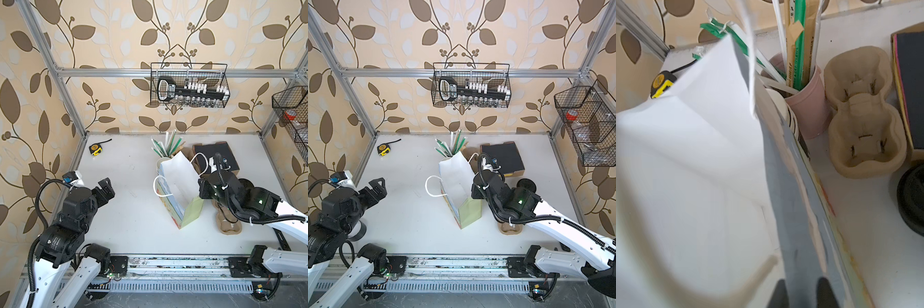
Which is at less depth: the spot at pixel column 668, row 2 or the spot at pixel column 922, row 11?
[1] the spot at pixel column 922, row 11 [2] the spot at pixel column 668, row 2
[1]
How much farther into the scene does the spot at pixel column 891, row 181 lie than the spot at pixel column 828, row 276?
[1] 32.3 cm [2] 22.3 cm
[2]
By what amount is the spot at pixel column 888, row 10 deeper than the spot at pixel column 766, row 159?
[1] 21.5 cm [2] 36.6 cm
[2]
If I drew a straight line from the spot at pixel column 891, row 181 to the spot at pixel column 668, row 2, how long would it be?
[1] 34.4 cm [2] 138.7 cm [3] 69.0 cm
[3]
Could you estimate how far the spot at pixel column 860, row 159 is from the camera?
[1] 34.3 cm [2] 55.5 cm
[1]
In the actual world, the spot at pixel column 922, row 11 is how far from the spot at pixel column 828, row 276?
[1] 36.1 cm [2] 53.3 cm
[2]
